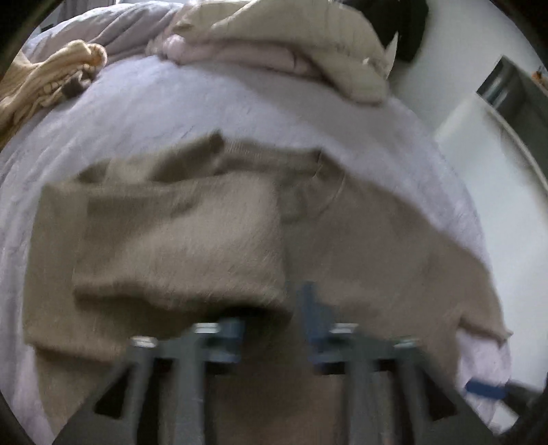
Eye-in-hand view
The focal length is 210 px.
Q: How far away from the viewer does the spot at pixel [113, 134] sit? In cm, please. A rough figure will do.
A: 17cm
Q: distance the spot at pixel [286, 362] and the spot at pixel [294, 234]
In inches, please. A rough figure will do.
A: 4in
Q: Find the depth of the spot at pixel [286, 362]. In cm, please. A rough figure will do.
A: 13cm
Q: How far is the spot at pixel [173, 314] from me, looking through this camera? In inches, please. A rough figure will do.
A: 5in
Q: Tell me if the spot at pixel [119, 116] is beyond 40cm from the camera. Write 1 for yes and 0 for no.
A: 0
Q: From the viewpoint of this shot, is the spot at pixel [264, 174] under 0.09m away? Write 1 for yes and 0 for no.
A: 0
